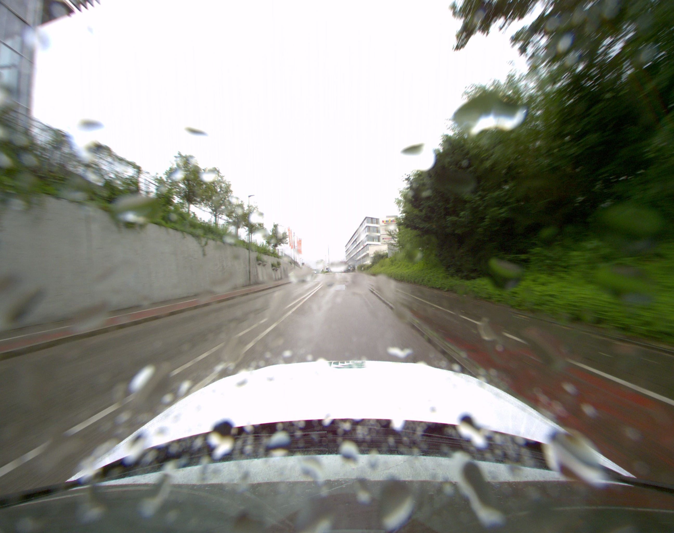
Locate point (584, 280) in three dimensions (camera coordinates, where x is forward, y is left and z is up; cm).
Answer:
(598, -575, -36)

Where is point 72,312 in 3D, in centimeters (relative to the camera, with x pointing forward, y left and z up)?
(807, 860, -149)

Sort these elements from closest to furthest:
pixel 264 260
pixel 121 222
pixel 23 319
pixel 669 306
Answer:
pixel 669 306
pixel 23 319
pixel 121 222
pixel 264 260

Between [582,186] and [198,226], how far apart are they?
22512mm

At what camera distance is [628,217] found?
731 centimetres

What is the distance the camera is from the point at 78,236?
28.2 feet

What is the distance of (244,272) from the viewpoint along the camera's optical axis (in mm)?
22028

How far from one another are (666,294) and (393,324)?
475 cm

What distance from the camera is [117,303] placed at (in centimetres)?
962

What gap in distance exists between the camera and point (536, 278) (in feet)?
23.8

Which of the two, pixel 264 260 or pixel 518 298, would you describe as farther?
pixel 264 260

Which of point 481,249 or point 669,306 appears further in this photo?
point 481,249

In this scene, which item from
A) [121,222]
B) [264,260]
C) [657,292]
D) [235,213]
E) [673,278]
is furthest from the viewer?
[264,260]

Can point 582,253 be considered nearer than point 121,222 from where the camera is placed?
Yes

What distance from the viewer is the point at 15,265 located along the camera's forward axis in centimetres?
686

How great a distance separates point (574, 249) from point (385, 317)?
5.04 meters

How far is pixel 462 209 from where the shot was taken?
9110mm

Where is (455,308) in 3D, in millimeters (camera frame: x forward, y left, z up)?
(7521, -3395, -1266)

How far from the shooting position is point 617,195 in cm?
828

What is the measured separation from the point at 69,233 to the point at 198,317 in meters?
4.82

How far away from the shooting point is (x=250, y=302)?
12457 mm

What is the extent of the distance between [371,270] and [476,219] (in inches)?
1183

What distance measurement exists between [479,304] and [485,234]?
305 centimetres
